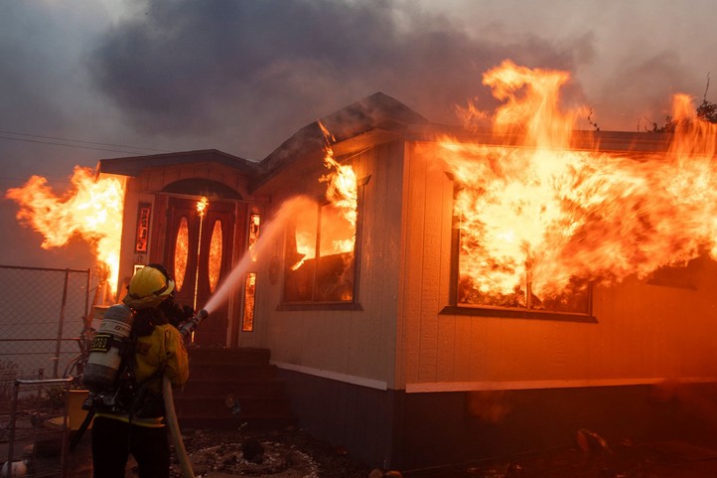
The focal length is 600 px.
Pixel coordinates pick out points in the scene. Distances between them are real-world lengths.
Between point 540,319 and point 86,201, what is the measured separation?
354 inches

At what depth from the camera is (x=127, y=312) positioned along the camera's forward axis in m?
4.39

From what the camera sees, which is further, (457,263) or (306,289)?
(306,289)

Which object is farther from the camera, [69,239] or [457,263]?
[69,239]

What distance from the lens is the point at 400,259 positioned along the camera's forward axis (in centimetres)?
707

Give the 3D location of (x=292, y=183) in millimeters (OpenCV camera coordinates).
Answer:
(-1157, -975, 10738)

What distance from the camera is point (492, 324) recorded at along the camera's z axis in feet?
24.8

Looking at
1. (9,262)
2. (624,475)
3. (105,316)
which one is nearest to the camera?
(105,316)

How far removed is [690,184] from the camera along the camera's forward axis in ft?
24.5

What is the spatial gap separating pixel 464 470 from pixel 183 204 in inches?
285

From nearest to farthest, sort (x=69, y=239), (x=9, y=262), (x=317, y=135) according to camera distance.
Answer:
(x=317, y=135), (x=69, y=239), (x=9, y=262)

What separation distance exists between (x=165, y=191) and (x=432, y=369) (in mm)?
6687

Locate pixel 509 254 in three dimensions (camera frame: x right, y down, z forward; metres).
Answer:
(2.02, 0.21, 7.87)

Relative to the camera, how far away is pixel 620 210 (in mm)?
8130

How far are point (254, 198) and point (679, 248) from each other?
7645 millimetres

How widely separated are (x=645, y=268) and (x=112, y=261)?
31.6 feet

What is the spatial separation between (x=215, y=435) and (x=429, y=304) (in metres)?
3.73

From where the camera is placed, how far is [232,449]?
777 cm

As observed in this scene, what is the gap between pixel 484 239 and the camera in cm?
770

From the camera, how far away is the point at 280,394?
31.5ft

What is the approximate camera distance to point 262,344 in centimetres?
1087

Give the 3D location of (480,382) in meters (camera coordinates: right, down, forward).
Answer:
(1.53, 1.80, 7.36)
